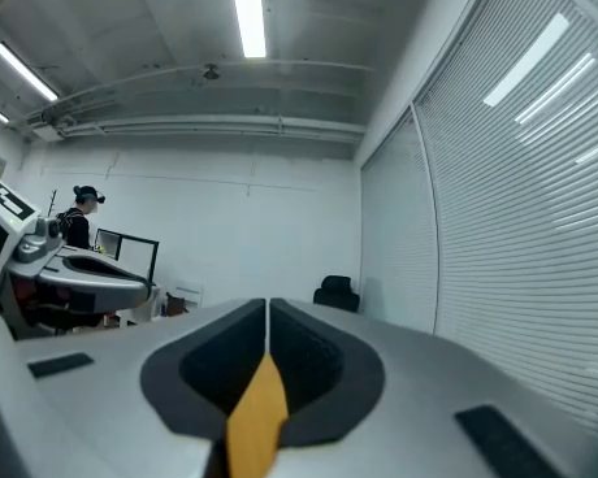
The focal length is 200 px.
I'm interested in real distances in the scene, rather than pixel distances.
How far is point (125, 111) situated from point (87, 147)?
129.0 cm

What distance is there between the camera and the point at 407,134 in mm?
1276

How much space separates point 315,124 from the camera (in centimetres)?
194.8

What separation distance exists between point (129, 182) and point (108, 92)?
1876 millimetres

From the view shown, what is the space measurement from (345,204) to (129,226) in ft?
9.85

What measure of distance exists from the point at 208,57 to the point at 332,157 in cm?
228.5

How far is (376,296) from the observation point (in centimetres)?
172.7

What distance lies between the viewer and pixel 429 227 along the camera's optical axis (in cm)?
110.7

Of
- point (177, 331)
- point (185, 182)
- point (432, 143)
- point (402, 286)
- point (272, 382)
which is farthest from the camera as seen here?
point (185, 182)

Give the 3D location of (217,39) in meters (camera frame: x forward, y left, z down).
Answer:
(1.570, 0.942, -2.525)

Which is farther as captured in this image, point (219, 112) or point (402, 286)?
point (219, 112)

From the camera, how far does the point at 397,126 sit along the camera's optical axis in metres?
1.39

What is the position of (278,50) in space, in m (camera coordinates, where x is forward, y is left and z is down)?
(1.734, 0.150, -2.295)

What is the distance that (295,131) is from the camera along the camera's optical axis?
207.4 centimetres

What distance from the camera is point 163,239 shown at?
2206 mm

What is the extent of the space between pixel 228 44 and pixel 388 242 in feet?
9.77

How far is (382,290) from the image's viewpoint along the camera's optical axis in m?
1.63

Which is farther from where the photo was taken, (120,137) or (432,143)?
(120,137)

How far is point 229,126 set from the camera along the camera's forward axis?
2011 mm

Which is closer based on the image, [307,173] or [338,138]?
[338,138]

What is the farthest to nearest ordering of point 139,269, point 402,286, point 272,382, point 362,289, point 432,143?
point 362,289, point 139,269, point 402,286, point 432,143, point 272,382

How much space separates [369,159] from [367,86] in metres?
0.92

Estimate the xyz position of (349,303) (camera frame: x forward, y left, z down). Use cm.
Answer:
(204.6, -51.9, 66.4)
